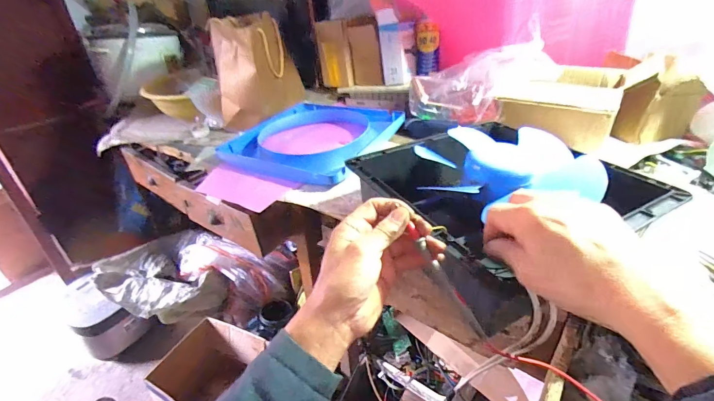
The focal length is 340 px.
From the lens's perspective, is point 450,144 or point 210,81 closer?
point 450,144

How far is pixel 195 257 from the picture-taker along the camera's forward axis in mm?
1363

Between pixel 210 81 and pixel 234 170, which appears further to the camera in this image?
pixel 210 81

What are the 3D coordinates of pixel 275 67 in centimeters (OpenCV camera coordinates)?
(-22.4, -36.6, 93.8)

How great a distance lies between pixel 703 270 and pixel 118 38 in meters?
1.661

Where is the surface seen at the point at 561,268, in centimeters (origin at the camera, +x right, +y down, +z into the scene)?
(14.5, 4.8, 24.2)

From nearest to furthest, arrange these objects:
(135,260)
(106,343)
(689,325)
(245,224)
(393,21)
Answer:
(689,325) < (245,224) < (393,21) < (106,343) < (135,260)

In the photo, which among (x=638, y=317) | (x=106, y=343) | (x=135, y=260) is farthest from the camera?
(x=135, y=260)

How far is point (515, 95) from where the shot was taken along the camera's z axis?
2.239ft

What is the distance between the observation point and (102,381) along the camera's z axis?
1196 millimetres

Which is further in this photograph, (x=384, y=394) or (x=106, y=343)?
(x=106, y=343)

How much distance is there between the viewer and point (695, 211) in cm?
53.2

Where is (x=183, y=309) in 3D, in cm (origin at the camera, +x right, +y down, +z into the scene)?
(-63.8, 40.0, 125.4)

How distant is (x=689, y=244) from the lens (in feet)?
1.593

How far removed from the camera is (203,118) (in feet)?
3.367

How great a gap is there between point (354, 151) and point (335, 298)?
1.638ft

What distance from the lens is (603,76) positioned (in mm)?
702

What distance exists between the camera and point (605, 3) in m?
0.716

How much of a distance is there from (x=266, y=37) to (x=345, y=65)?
0.253 metres

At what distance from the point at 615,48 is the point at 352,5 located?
26.71 inches

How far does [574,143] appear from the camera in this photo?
707 millimetres

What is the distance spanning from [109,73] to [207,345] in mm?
1020

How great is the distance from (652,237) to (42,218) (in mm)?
2011
